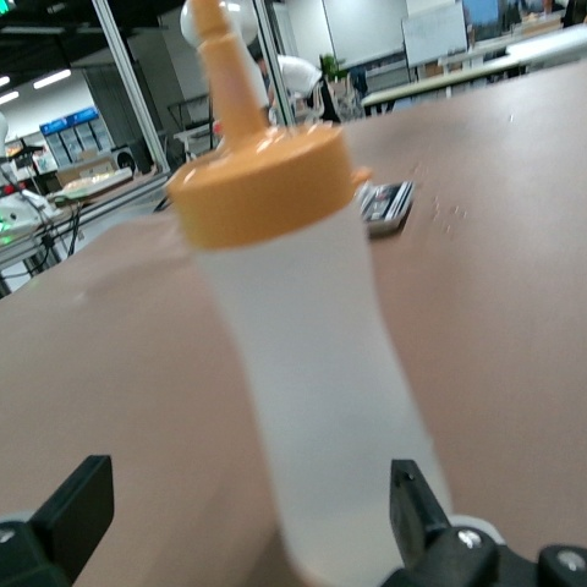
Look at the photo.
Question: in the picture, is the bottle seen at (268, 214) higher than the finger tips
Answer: yes

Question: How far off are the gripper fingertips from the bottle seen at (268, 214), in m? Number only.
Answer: 0.093

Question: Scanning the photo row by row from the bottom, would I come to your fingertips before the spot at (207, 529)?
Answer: no

